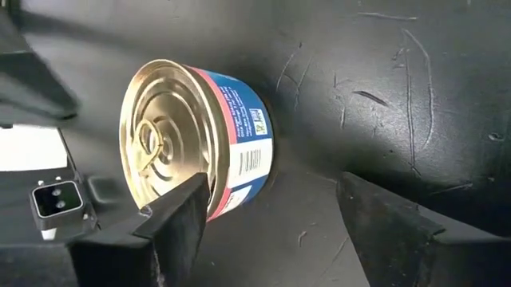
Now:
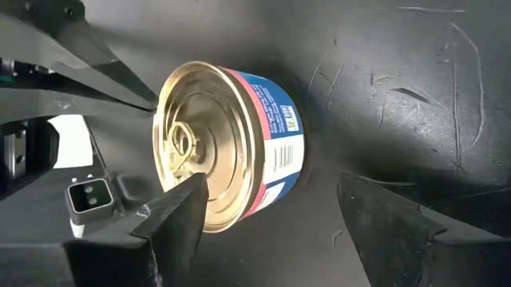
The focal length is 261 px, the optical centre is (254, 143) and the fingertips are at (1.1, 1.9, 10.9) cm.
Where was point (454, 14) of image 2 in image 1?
[408, 21]
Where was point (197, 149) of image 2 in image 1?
[164, 149]
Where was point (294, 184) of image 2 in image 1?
[261, 187]
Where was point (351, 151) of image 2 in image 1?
[316, 153]
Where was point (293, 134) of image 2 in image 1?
[261, 138]
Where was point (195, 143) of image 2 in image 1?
[162, 142]
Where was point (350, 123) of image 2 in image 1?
[314, 124]
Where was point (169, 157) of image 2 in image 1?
[136, 156]
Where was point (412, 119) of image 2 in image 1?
[371, 122]
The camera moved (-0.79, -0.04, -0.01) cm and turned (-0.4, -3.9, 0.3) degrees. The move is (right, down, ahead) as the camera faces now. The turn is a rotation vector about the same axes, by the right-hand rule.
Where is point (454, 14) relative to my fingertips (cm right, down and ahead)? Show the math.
Match in image 1: (408, 21)
Lens distortion: small
Without the rotation = (408, 21) rotated by (0.4, 3.9, -0.3) degrees = (433, 12)
Parallax in x = 433 - 454 = -21 px
Pixels from centre = 433 - 254 = 179 px
Depth = (focal length · move right - pixels from centre · move ahead) / parallax = (261 · (-0.79) - 179 · (-0.01)) / (-21) = (-206.19 - (-1.79)) / (-21) = -204.4 / (-21) = 9.7 cm
Right of the camera ≈ 7.6 cm
Down from the camera ≈ -4.9 cm
Offset = (right, down, depth) - fingertips = (7.6, -4.9, 9.7) - (1.1, 1.9, 10.9) = (6.5, -6.8, -1.2) cm
Would closing now pinch that exact spot? no
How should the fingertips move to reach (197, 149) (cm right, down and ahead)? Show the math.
Match in image 1: (164, 149)
Lens distortion: small, but the shift is too small to rely on once the turn is undone
Depth by eye ≈ 12.5 cm
Right of the camera = (x - centre x) · depth / focal length = (197 - 254) · 12.5 / 261 = -2.7 cm
Down from the camera = (y - centre y) · depth / focal length = (149 - 143) · 12.5 / 261 = 0.3 cm
Offset = (right, down, depth) - fingertips = (-2.7, 0.3, 12.5) - (1.1, 1.9, 10.9) = (-3.8, -1.6, 1.6) cm
Would closing now pinch that exact spot? no
